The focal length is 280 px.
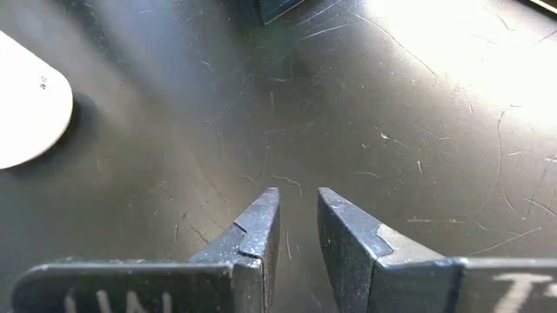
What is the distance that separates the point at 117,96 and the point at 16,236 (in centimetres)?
13.9

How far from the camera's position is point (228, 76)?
0.257 m

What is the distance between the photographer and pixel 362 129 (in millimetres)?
219

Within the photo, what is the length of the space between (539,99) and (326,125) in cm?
16.0

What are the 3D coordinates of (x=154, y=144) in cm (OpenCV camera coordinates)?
(-10.4, -1.1, 23.7)

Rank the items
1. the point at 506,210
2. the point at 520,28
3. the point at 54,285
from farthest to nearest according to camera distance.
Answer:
the point at 520,28
the point at 506,210
the point at 54,285

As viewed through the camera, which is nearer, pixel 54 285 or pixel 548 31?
pixel 54 285

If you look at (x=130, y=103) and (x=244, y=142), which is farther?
(x=130, y=103)

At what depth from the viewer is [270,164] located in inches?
8.53

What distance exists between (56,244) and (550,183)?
1.168 feet

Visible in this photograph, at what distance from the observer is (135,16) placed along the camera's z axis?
309mm

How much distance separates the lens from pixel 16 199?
23.3 cm

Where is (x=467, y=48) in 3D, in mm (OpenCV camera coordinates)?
(162, -93, 237)

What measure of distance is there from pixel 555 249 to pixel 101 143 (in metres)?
0.340

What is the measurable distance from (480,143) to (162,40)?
0.985 ft

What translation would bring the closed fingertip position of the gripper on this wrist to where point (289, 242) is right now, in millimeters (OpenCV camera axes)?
(-2, 40, 83)

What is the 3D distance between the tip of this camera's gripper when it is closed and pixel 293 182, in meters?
0.100

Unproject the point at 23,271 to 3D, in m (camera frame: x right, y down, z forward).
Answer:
(-0.189, 0.085, 0.208)

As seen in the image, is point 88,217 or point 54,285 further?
point 88,217

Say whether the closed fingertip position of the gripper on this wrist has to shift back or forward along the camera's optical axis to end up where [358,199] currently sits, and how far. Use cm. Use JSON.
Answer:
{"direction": "forward", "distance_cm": 8.9}

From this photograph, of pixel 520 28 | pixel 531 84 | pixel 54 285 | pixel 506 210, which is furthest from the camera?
pixel 520 28

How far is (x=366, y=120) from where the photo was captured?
8.70 inches

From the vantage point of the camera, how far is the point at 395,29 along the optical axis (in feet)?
0.836

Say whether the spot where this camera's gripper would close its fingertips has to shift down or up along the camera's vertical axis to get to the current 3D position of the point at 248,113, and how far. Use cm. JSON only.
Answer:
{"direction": "up", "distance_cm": 5.6}

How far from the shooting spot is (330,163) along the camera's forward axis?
0.211 m

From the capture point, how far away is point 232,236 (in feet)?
0.221

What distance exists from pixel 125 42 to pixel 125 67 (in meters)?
0.036
